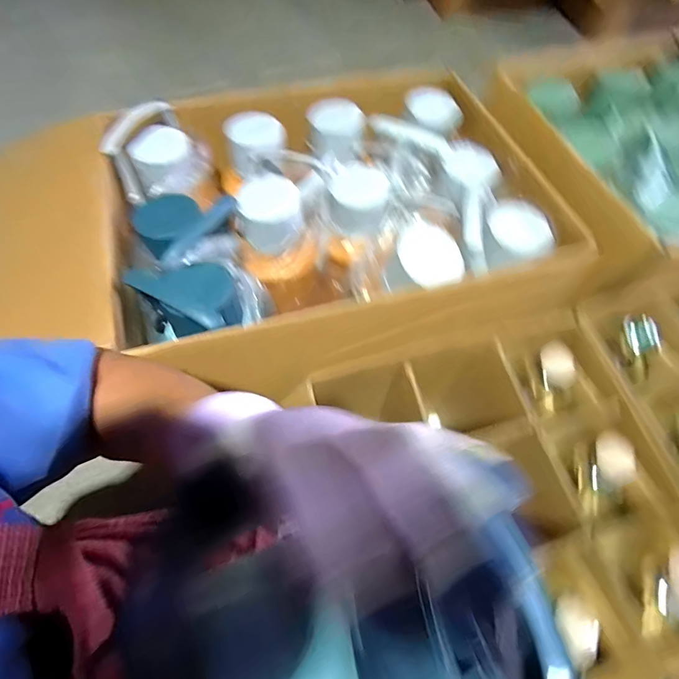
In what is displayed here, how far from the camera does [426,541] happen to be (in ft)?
0.365

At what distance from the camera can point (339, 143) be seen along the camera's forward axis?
80.8 cm

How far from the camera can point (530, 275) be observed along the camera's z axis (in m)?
0.614

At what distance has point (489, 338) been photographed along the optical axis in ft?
2.084

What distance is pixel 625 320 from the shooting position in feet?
2.181

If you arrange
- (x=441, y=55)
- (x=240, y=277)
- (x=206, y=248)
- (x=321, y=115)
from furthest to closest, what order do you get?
(x=441, y=55)
(x=321, y=115)
(x=240, y=277)
(x=206, y=248)

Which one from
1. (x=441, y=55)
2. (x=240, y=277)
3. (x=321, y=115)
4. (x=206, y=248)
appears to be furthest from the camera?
(x=441, y=55)

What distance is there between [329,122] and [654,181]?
0.573 m

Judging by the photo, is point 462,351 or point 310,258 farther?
point 310,258

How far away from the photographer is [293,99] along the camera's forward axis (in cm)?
83.7

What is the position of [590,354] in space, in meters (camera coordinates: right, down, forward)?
(0.375, 0.023, 0.618)

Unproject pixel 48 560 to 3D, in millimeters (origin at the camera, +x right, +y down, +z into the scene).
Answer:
(-157, 119, 222)

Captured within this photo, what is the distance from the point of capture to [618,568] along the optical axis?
0.512m

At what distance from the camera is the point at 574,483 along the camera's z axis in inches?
22.99

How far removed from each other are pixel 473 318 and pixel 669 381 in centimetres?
31.2

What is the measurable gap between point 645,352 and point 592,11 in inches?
73.90

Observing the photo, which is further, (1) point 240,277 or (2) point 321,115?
(2) point 321,115

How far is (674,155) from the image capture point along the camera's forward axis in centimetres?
79.4

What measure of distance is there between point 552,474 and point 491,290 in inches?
11.23

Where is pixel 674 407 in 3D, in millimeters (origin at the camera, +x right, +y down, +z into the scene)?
(502, 102, 619)

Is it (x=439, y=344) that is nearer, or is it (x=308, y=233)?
(x=439, y=344)

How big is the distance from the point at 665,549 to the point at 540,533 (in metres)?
0.135

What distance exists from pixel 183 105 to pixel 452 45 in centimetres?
84.6
